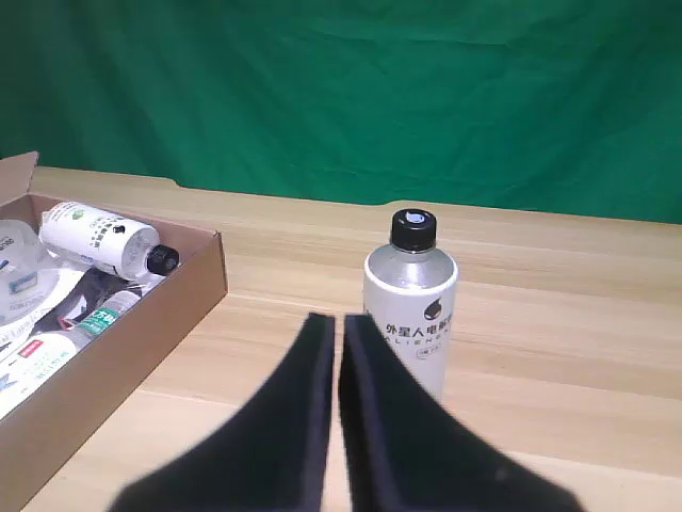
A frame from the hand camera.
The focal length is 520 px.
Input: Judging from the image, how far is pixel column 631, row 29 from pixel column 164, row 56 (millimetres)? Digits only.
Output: 833
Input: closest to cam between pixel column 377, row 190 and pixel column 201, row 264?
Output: pixel column 201, row 264
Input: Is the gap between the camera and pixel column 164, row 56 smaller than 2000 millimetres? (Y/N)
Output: Y.
